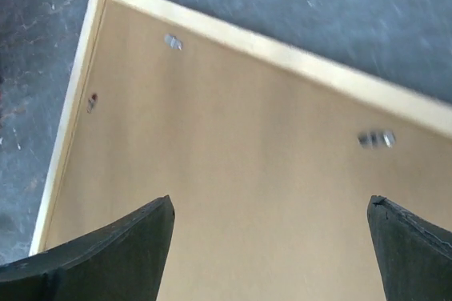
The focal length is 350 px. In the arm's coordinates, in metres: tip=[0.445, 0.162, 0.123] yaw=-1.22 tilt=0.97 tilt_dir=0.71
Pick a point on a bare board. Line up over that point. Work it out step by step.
Bare board: at (217, 119)
Spot straight below the gripper: (342, 188)
Error right in the image ≈ -0.109 m
Error up in the image ≈ 0.055 m
Image right, in the arm's axes = (cos(yaw), sin(yaw)) = (cos(-1.22), sin(-1.22)) = (0.344, -0.939)
Image up, in the arm's axes = (-sin(yaw), cos(yaw)) = (0.939, 0.344)
Move = error right · image right + error up · image up = -0.109 · (0.344, -0.939) + 0.055 · (0.939, 0.344) = (0.014, 0.121) m
Goal = tip + move = (0.445, 0.162) + (0.014, 0.121) = (0.459, 0.283) m
Length of the move = √(0.014² + 0.121²) = 0.122 m
Lined up already (within 0.02 m)? 0.122 ≥ 0.02, so no
